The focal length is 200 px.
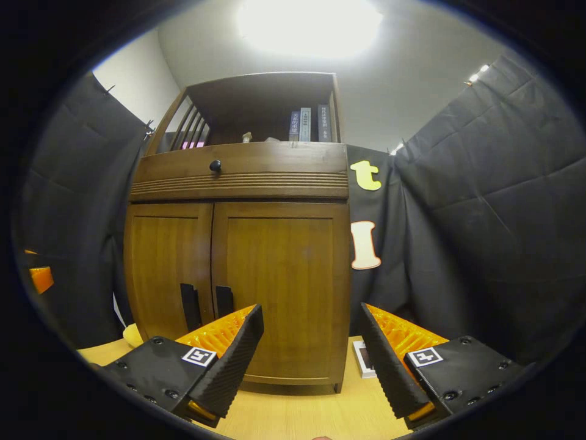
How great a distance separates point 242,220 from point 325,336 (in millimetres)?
311

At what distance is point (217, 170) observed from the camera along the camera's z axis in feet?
1.268

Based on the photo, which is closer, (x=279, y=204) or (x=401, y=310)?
(x=279, y=204)

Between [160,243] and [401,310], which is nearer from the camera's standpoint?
[160,243]

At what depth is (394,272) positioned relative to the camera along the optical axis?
1.068 m

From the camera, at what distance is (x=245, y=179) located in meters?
0.390

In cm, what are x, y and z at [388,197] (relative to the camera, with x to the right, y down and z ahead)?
(66.3, -18.1, 125.0)

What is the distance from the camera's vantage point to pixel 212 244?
36.7cm

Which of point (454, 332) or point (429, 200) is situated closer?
point (454, 332)

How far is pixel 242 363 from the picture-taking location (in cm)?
8.4

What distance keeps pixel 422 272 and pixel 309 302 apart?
85.6cm

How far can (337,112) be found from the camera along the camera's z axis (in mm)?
474

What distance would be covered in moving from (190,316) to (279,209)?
0.305 m

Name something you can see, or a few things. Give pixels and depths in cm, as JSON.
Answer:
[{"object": "brown wooden shoe cabinet", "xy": [238, 256], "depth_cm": 36.1}]

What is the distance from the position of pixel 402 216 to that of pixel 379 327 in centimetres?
127.7

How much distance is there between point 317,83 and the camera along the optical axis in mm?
557

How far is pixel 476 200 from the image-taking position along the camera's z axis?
540 mm

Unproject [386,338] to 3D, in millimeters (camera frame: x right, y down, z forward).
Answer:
(51, 77, 84)
